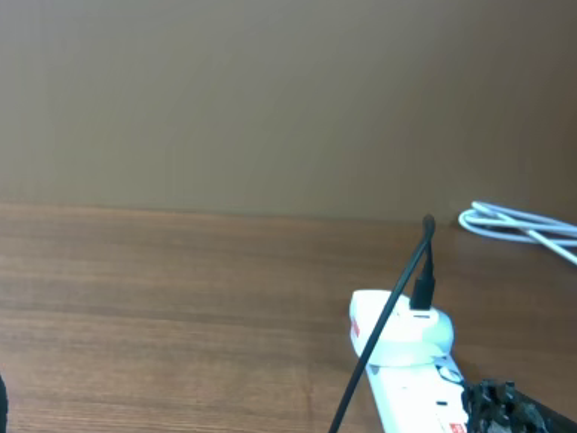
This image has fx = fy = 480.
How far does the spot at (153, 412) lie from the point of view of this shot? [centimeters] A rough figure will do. 32 cm.
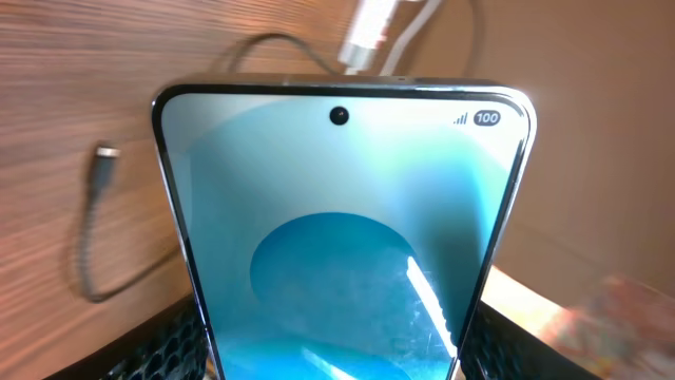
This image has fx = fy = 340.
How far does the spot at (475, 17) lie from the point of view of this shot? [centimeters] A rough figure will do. 73 cm.
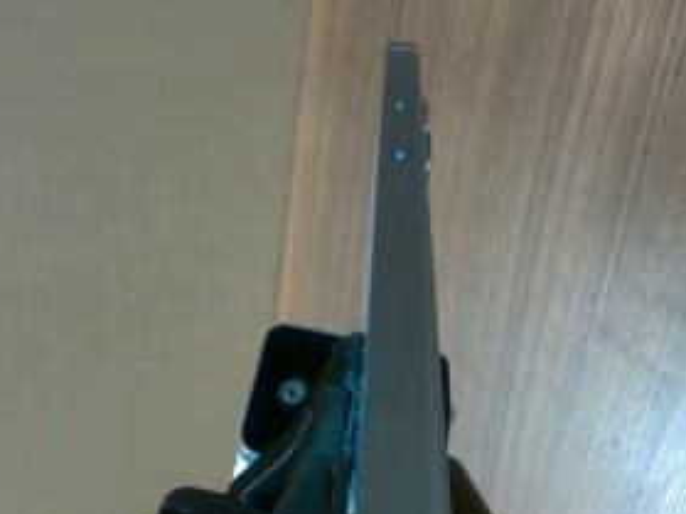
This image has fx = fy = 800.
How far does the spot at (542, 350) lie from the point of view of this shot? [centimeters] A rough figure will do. 46 cm.
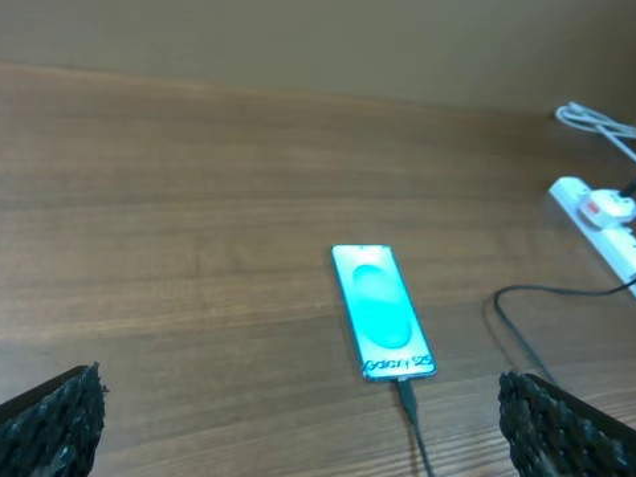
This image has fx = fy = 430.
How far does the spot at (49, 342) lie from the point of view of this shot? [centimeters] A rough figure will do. 31 cm.
